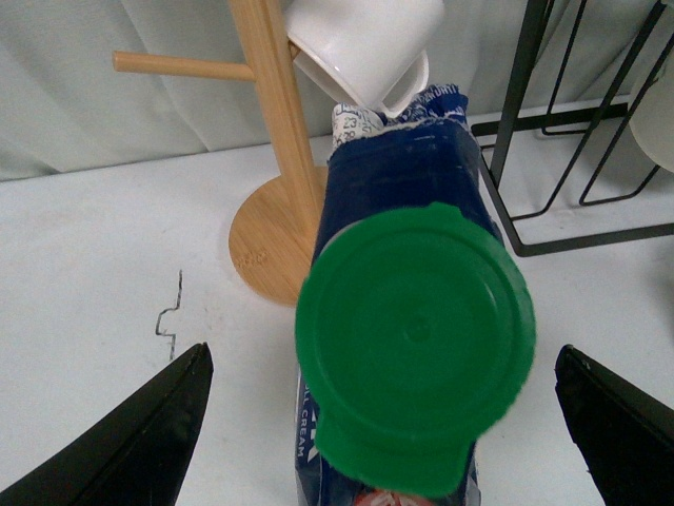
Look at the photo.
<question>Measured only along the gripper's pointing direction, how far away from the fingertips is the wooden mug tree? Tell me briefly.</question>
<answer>Looks like 20.4 cm.</answer>
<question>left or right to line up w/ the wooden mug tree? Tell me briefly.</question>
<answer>Hmm, left.</answer>
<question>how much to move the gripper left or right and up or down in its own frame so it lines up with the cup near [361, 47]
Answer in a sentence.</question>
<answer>Move 0.3 cm right and 5.7 cm up.</answer>
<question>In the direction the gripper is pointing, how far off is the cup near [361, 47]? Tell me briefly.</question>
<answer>Looks like 13.7 cm.</answer>
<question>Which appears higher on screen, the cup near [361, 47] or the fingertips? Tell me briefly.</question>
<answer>The cup near [361, 47] is higher in the camera image.</answer>
